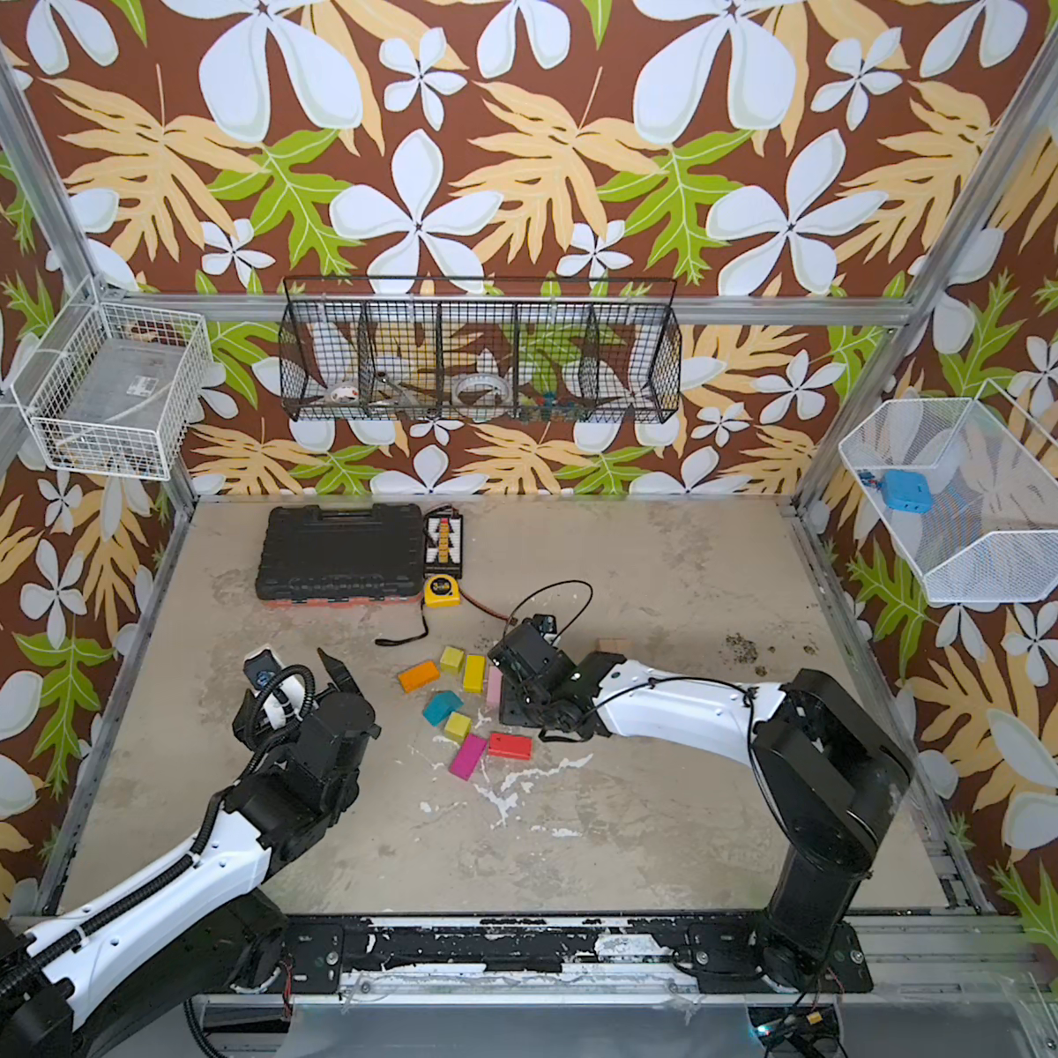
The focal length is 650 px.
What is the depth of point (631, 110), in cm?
76.7
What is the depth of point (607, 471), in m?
1.219
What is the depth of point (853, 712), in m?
0.507
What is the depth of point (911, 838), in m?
0.848
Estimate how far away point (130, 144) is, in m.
0.794
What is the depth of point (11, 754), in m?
0.778
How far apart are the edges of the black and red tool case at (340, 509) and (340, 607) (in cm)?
19.7
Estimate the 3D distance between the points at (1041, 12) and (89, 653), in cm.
142.0
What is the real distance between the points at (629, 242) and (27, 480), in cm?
84.7
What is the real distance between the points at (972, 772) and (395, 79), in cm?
112.3
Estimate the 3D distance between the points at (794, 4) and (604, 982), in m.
1.097
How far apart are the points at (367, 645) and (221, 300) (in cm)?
56.4
